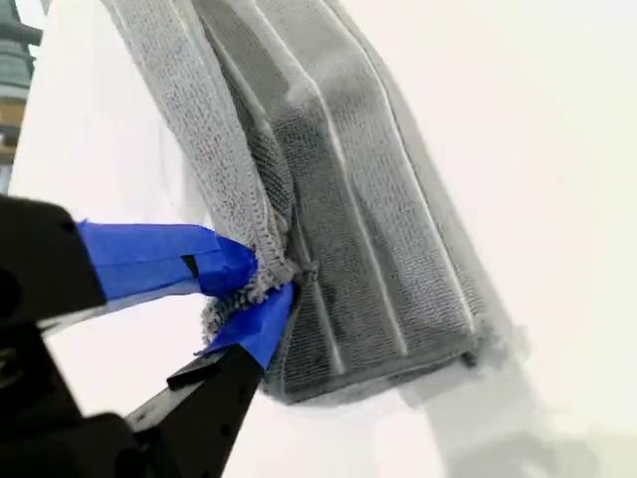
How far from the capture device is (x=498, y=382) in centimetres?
16.0

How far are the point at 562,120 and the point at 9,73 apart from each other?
263.7 cm

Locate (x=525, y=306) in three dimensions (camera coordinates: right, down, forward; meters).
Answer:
(0.070, 0.023, 0.155)

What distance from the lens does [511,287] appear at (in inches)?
6.23

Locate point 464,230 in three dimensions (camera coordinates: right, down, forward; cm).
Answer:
(5.3, -0.3, 16.7)

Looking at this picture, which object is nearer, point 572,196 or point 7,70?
point 572,196

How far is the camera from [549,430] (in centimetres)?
14.9

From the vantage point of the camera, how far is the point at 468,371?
166 millimetres

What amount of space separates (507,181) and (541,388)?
0.236 ft

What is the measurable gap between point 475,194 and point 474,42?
58mm

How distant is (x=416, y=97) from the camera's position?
18.4cm

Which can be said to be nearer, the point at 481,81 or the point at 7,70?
the point at 481,81

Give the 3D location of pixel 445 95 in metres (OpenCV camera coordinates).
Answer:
(0.048, -0.056, 0.177)

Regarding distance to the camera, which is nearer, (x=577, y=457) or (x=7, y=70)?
(x=577, y=457)

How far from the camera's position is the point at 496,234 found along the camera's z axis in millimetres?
163

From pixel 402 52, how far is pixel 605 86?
7.8cm

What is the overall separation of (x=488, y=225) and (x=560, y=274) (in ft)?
0.10

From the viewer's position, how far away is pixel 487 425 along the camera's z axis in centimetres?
16.1

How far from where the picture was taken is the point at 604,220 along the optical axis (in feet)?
0.47

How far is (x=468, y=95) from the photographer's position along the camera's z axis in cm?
17.2
